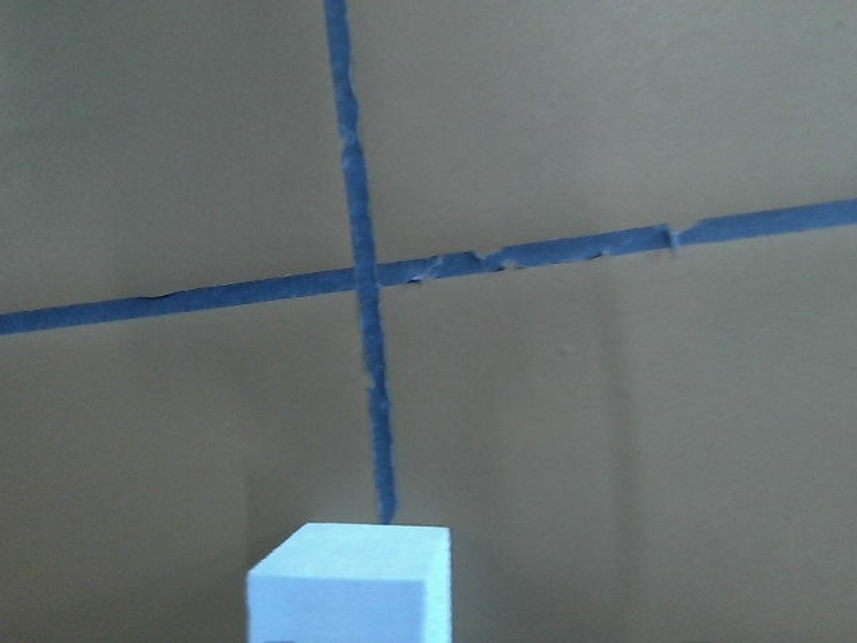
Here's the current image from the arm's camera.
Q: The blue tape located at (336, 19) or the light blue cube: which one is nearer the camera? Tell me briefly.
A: Pretty sure it's the light blue cube.
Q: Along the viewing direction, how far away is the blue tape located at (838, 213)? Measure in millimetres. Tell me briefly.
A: Roughly 242 mm from the viewpoint.
